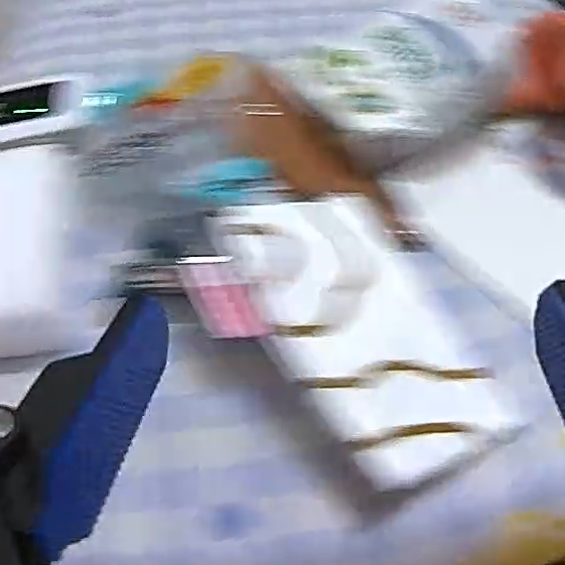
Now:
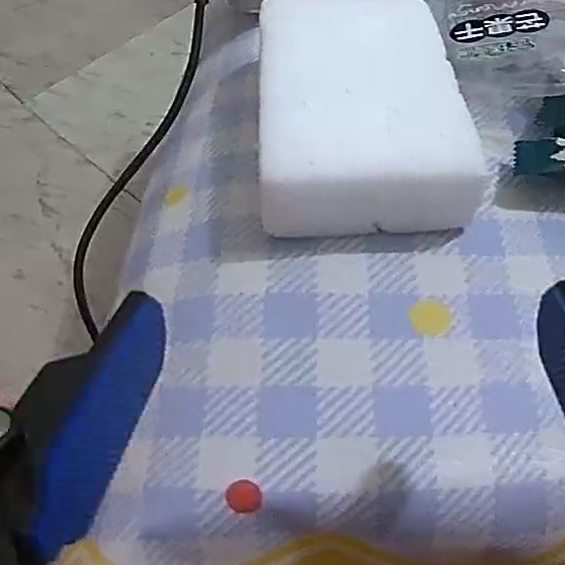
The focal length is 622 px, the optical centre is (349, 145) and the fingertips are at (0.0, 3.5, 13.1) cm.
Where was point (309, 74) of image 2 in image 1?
out of view
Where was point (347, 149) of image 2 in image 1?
out of view
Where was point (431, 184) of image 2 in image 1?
[14, 321]
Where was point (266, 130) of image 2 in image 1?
out of view
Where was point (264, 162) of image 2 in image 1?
out of view
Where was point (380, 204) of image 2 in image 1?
out of view
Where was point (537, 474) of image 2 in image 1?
[119, 550]
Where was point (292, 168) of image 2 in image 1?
out of view
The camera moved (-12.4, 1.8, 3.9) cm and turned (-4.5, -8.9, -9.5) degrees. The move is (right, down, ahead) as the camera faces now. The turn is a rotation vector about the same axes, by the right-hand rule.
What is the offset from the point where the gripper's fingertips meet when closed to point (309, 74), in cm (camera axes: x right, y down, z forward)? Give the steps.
Same point in image 1: out of view, so can't triangulate
Estimated depth: about 20.6 cm
Right of the camera = (x - centre x) * depth / focal length = (309 - 349) * 20.6 / 622 = -1.3 cm
Down from the camera = (y - centre y) * depth / focal length = (74 - 145) * 20.6 / 622 = -2.4 cm
From the fingertips = (right, down, depth) - fingertips = (-1.3, -2.4, 20.6) - (0.0, 3.5, 13.1) = (-1.3, -5.9, 7.5) cm
Between the fingers? no
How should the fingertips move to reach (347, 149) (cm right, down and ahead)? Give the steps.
Same point in image 1: out of view, so can't triangulate
Estimated depth: about 18.3 cm
Right of the camera = (x - centre x) * depth / focal length = (347 - 349) * 18.3 / 622 = -0.1 cm
Down from the camera = (y - centre y) * depth / focal length = (149 - 145) * 18.3 / 622 = 0.1 cm
From the fingertips = (right, down, depth) - fingertips = (-0.1, 0.1, 18.3) - (0.0, 3.5, 13.1) = (-0.1, -3.4, 5.2) cm
Between the fingers? no
